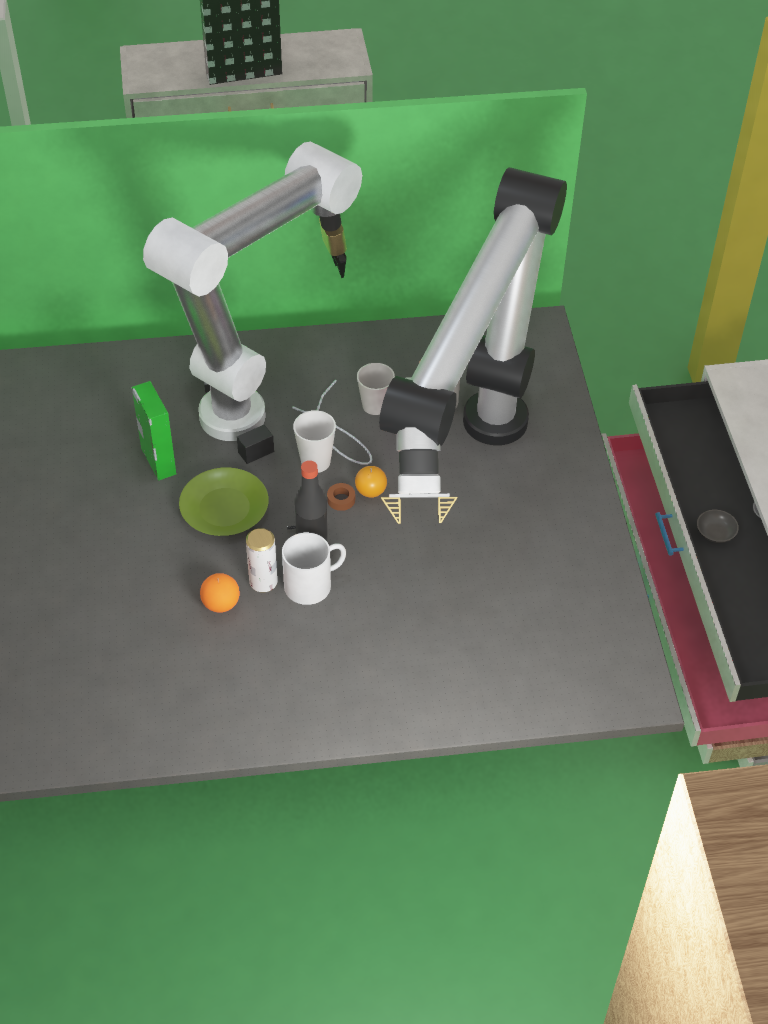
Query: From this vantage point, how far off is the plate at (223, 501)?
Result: 3.13 metres
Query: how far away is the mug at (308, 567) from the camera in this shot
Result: 3.03 metres
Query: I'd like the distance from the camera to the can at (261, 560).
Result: 2.91 metres
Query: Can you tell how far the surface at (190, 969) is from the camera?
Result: 3.23 metres
